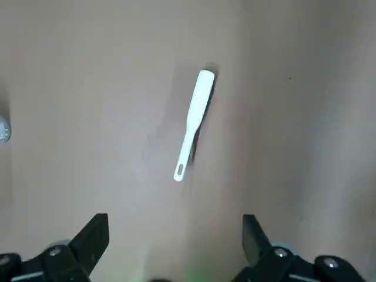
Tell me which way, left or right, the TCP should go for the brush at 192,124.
right
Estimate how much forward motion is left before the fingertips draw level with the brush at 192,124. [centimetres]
42.6
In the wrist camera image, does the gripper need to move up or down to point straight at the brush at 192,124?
up
